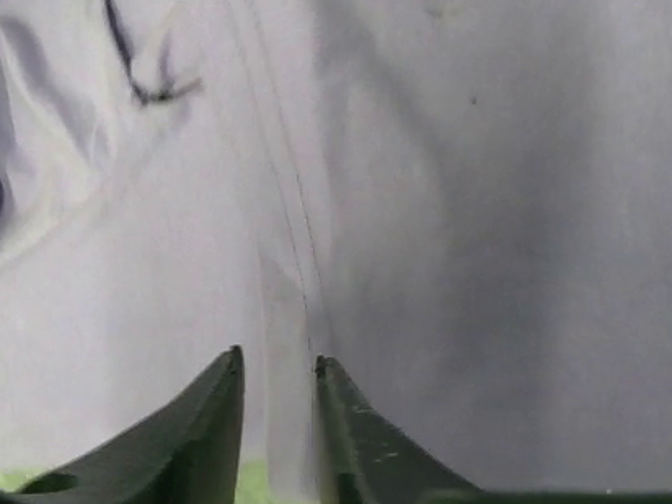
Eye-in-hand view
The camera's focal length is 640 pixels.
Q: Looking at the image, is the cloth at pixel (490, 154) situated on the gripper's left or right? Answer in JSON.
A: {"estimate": "right"}
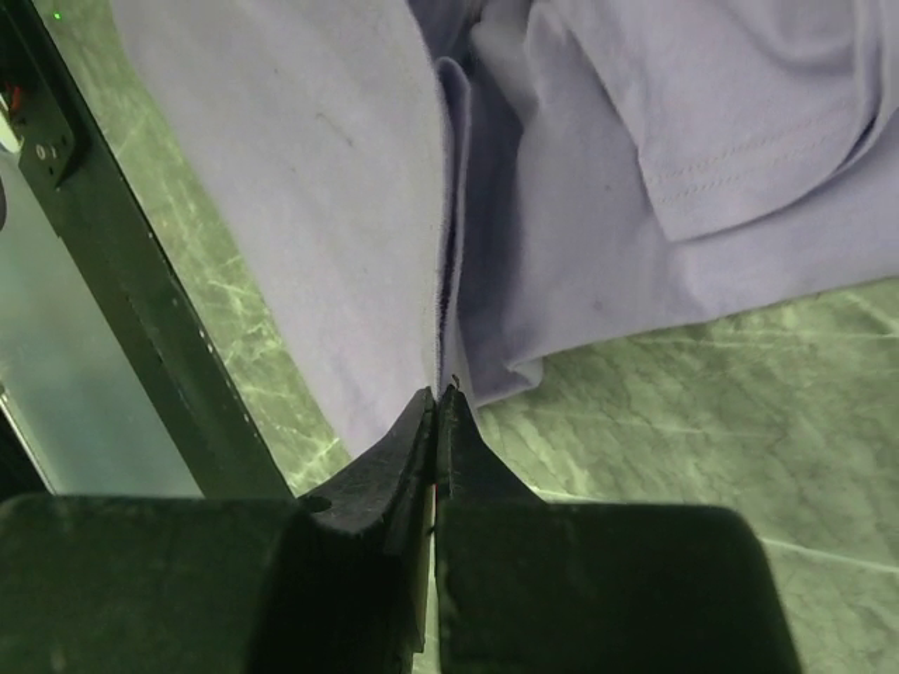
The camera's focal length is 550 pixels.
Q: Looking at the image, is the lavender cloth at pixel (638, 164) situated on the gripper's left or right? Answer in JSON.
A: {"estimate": "right"}
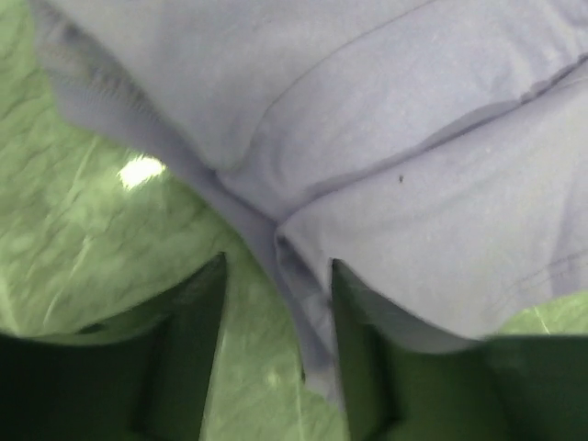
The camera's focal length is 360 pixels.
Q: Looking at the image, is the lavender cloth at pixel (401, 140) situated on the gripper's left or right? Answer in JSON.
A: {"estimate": "right"}
